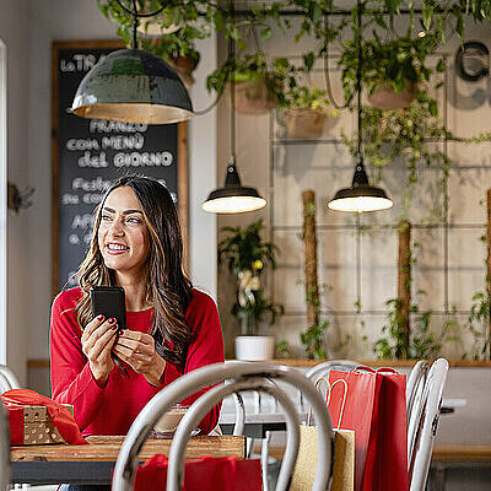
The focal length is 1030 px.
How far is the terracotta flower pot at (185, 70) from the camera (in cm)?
523.4
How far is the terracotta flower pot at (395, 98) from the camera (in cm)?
550.8
